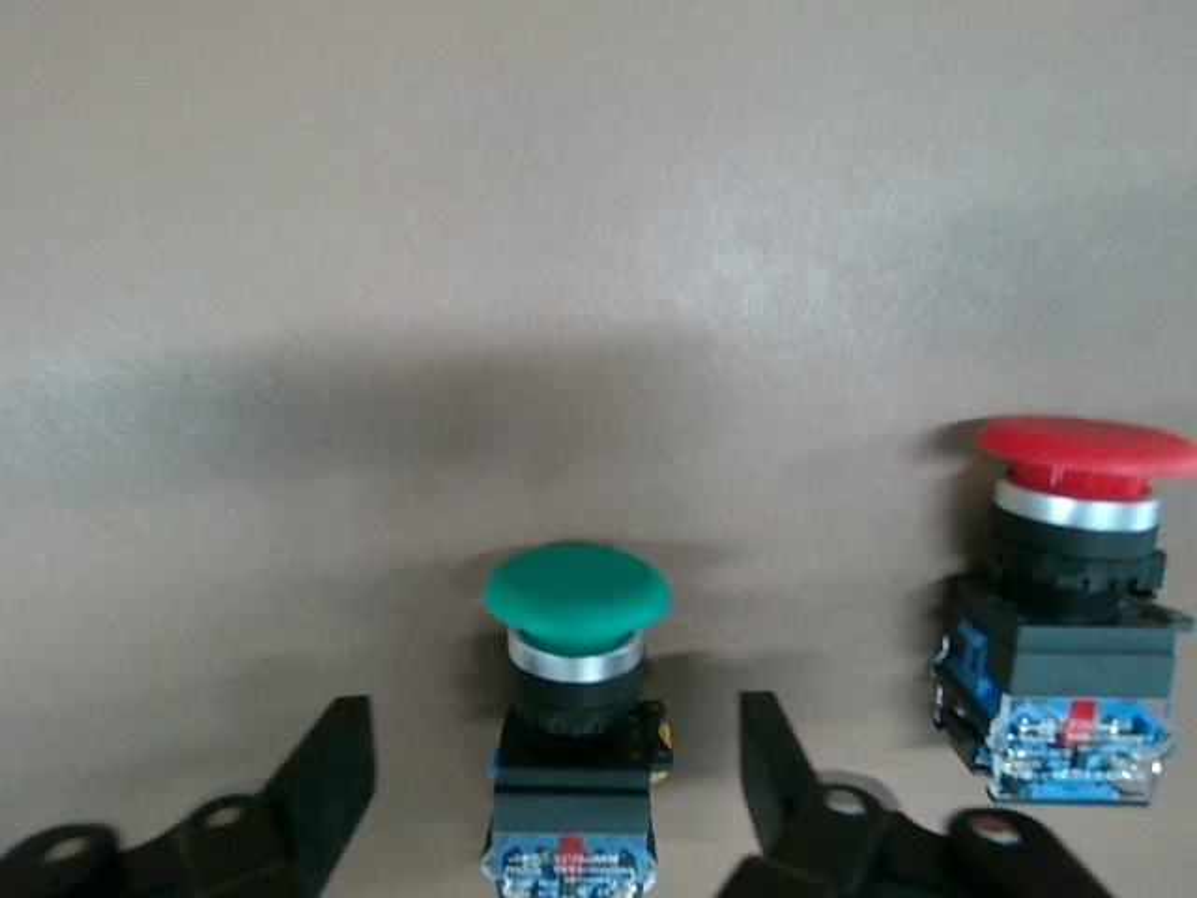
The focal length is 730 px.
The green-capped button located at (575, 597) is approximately 3.7 centimetres in width.
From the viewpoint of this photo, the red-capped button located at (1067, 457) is 13.5 centimetres away.
